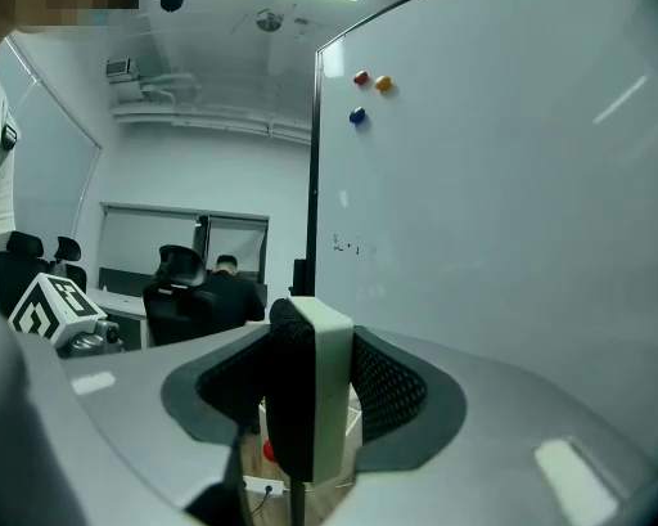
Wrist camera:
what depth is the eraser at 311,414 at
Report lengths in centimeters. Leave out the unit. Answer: 9.4
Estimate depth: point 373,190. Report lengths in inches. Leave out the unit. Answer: 10.0
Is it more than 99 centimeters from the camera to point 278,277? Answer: Yes.
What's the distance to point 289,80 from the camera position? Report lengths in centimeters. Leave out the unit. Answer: 178.5
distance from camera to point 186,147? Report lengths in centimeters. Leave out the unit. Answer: 178.7
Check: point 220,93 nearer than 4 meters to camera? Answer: Yes.
